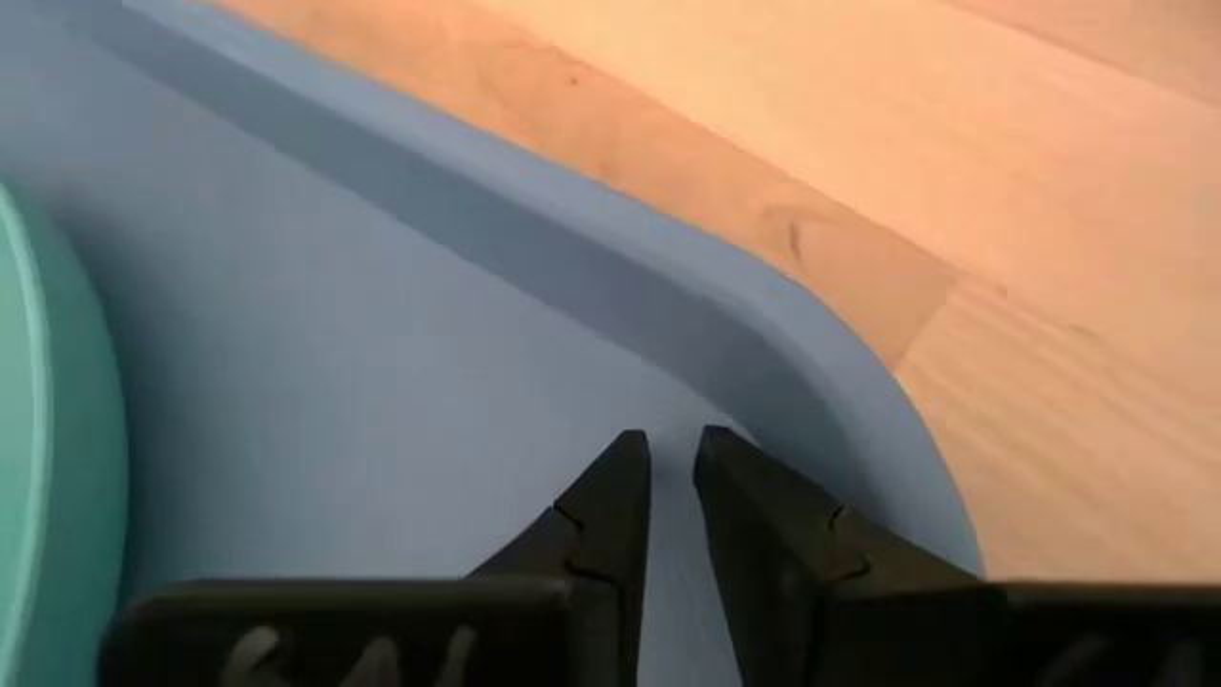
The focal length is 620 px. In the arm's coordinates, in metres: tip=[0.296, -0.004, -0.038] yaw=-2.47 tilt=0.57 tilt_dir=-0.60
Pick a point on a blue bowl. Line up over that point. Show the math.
Blue bowl: at (62, 407)
Going straight down, the gripper lands at: (674, 451)
Offset right in the picture ≈ -0.102 m
Offset up in the picture ≈ 0.006 m
Picture right, in the arm's axes = (cos(yaw), sin(yaw)) = (cos(-2.47), sin(-2.47)) = (-0.783, -0.622)
Picture up, in the arm's axes = (-sin(yaw), cos(yaw)) = (0.622, -0.783)
Move = offset right * picture right + offset up * picture up = -0.102 * (-0.783, -0.622) + 0.006 * (0.622, -0.783) = (0.084, 0.059) m
Goal = tip + move = (0.296, -0.004) + (0.084, 0.059) = (0.380, 0.055) m
Length of the move = sqrt(0.084^2 + 0.059^2) = 0.103 m
Already lined up (within 0.02 m)? 0.103 >= 0.02, so no
